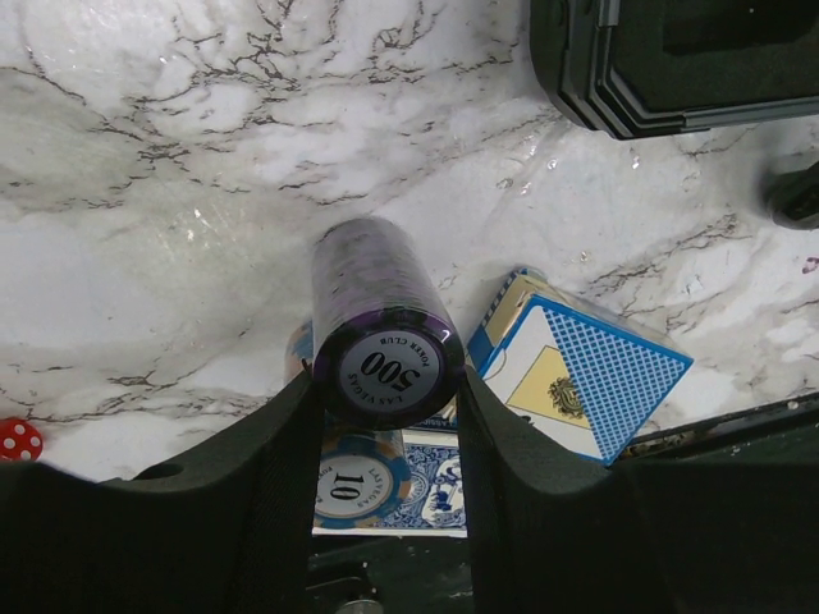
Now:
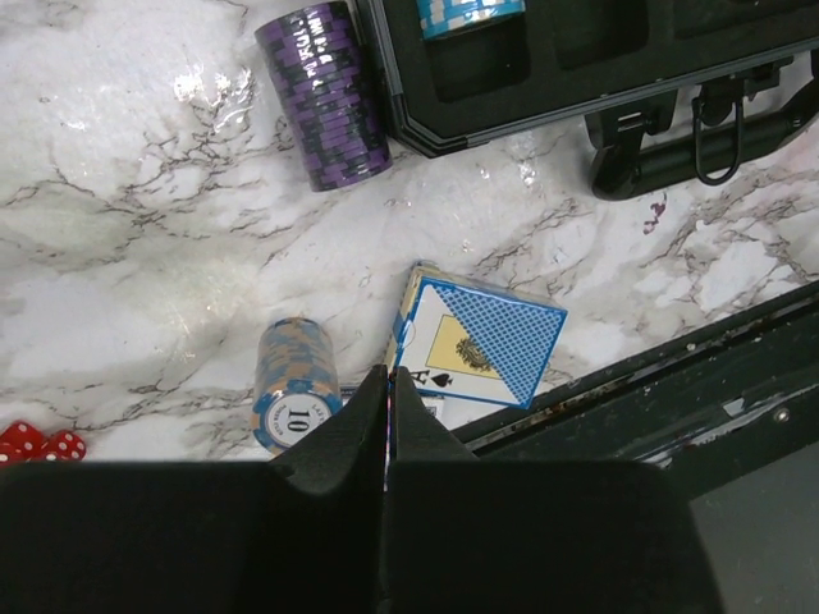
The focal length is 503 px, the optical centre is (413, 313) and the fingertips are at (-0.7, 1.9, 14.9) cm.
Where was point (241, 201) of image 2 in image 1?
[302, 148]
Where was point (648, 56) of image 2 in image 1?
out of view
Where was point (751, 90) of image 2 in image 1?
out of view
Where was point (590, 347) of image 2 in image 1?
[692, 396]
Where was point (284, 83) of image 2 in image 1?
out of view
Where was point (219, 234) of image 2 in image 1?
[263, 191]
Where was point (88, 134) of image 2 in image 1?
[86, 5]
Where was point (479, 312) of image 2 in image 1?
[590, 348]
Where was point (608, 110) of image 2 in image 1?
out of view
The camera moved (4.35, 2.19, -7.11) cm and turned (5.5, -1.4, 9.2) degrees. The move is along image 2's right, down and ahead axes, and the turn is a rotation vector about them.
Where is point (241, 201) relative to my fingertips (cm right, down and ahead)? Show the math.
Match in image 1: (302, 148)
Lens distortion: small
Without the rotation = (302, 148) rotated by (-5.5, 1.4, -9.2) degrees = (297, 219)
Disparity in x = 297 − 241 = 56 px
Pixels from centre = 297 − 413 = -116 px
Depth = (focal length × move right − pixels from centre × move ahead) / disparity = (503 × 4.35 − (-116) × (-7.11)) / 56 = (2188.05 − 824.76) / 56 = 1363.29 / 56 = 24.3 cm
Right of the camera = (x − centre x) × depth / focal length = (241 − 413) × 24.3 / 503 = -8.3 cm
Down from the camera = (y − centre y) × depth / focal length = (201 − 313) × 24.3 / 503 = -5.4 cm
From the fingertips = (right, down, depth) − fingertips = (-8.3, -5.4, 24.3) − (-0.7, 1.9, 14.9) = (-7.6, -7.3, 9.4) cm
Between the fingers? no
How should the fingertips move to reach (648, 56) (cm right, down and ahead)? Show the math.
Match in image 1: out of view, so can't triangulate
Depth by eye ≈ 20.5 cm
Right of the camera ≈ 9.7 cm
Down from the camera ≈ -10.6 cm
From the fingertips = (right, down, depth) − fingertips = (9.7, -10.6, 20.5) − (-0.7, 1.9, 14.9) = (10.4, -12.5, 5.6) cm
Between the fingers? no
